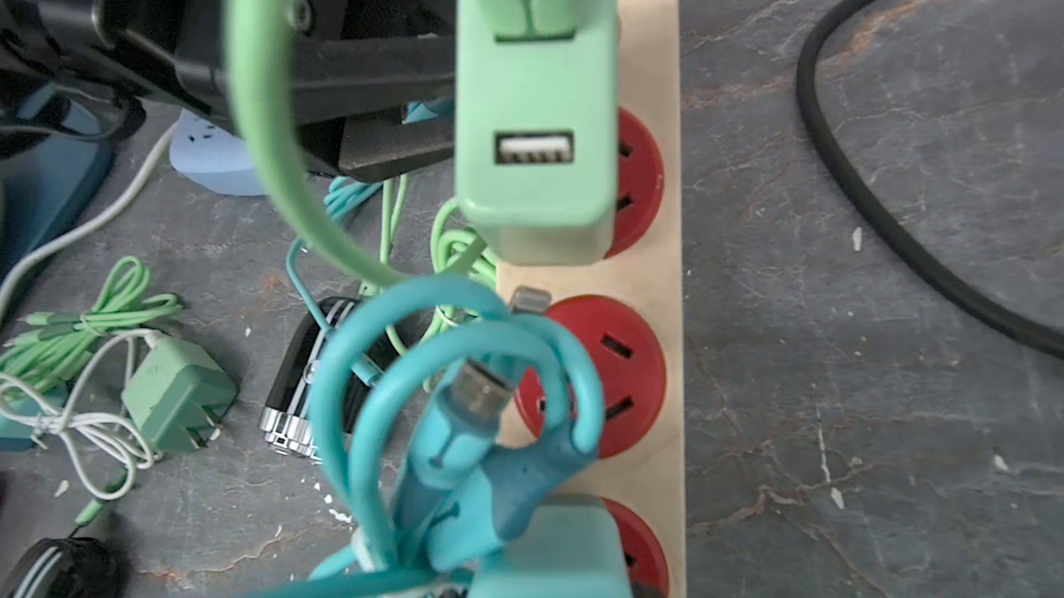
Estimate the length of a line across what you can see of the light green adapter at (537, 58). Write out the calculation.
Physical span ≈ 2.5 cm
Endpoints: (457, 58), (616, 58)
Span in the image = 616 - 457 = 159 px
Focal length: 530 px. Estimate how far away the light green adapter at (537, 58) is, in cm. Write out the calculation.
Depth = focal length × physical span / span in the image = 530 × 2.5 / 159 = 8.3 cm
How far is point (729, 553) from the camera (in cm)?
18.4
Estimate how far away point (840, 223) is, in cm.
20.3
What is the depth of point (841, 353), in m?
0.190
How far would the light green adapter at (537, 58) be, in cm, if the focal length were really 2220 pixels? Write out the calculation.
Depth = focal length × physical span / span in the image = 2220 × 2.5 / 159 = 34.9 cm
